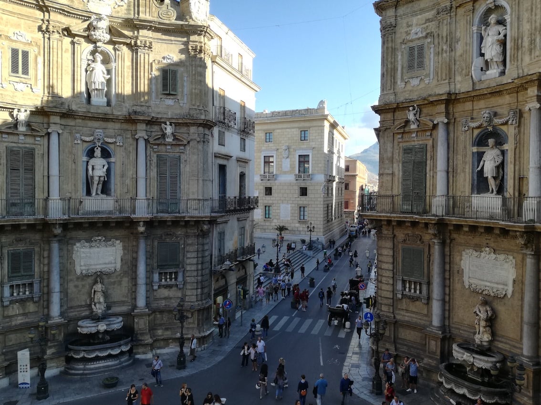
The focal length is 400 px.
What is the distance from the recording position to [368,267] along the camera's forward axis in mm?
36938

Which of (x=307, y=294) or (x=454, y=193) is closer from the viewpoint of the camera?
(x=454, y=193)

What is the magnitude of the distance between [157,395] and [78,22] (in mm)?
16282

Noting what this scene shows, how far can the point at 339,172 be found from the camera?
58781mm

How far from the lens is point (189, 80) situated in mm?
19719

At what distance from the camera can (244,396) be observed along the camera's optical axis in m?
15.5

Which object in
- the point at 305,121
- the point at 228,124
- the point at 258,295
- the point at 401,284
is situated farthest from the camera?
the point at 305,121

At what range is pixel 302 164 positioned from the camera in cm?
4719

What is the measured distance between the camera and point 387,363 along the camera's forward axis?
642 inches

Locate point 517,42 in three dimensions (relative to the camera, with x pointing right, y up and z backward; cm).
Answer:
(863, 561, -1395)

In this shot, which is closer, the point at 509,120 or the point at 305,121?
the point at 509,120

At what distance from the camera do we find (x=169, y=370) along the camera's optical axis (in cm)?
1758

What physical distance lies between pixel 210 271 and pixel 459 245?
11868 mm

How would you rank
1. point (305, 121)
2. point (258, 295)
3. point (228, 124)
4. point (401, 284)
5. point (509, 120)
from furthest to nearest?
point (305, 121) > point (258, 295) > point (228, 124) > point (401, 284) > point (509, 120)

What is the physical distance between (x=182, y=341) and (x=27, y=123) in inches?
453

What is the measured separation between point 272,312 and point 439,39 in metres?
18.6

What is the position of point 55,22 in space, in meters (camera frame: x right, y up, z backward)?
(-9.26, 7.77, -17.17)

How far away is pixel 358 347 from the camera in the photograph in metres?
20.5

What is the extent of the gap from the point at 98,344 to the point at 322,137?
3429 cm

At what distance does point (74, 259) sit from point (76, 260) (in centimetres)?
9

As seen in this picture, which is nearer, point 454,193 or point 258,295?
point 454,193

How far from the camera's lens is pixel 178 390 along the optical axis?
623 inches

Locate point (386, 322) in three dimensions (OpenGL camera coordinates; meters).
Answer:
(5.05, -5.26, -17.44)
